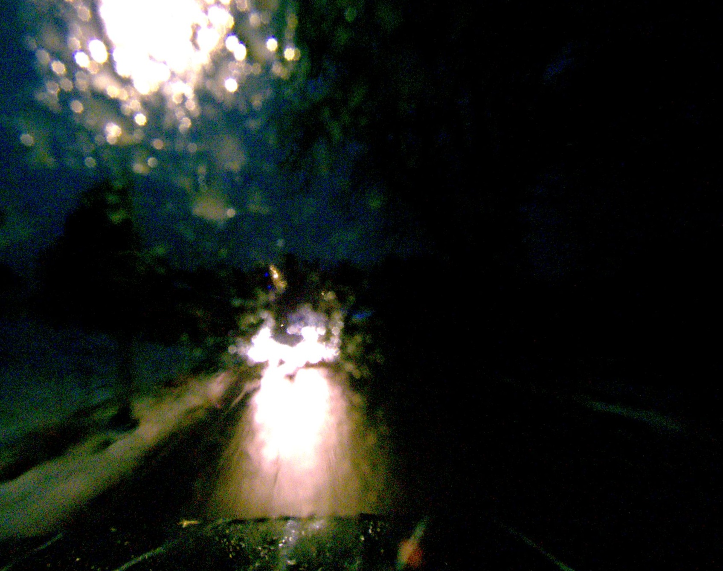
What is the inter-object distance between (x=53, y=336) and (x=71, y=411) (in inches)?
799

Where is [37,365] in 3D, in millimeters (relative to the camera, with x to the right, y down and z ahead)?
(-12346, 2956, 12697)

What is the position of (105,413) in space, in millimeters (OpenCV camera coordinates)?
(-5275, 2612, 7041)

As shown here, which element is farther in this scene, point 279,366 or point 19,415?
point 279,366

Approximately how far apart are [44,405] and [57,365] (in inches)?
260

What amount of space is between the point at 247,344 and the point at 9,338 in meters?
14.4

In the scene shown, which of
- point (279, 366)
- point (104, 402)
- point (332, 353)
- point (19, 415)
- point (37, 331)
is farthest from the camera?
point (37, 331)

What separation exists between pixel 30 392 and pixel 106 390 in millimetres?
1830

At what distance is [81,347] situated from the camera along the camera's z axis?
18.7m

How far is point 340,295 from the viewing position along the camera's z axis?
55398 mm

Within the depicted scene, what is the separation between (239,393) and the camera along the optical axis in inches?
340

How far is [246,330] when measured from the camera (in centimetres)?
4897

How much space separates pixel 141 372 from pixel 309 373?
687 cm

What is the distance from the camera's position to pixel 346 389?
9381 millimetres

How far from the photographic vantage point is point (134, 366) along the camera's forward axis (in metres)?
14.5

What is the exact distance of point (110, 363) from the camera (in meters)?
14.4

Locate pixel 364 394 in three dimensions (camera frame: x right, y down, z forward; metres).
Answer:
(0.01, 2.45, 8.73)

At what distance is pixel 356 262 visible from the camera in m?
57.6

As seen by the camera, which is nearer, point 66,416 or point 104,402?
point 66,416

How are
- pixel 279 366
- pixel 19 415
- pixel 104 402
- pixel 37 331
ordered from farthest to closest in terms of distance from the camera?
pixel 37 331, pixel 279 366, pixel 104 402, pixel 19 415

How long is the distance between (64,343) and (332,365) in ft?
56.0

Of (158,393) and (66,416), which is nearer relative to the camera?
(66,416)

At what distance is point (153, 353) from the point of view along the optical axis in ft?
61.6
